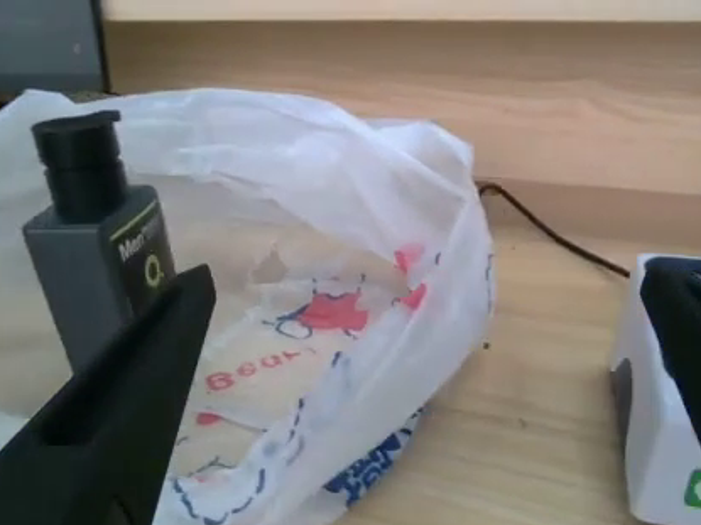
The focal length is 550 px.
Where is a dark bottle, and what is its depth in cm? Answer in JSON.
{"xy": [98, 235], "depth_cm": 23.4}
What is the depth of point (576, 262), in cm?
41.6
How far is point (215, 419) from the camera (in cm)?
27.8
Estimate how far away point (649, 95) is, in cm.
51.3
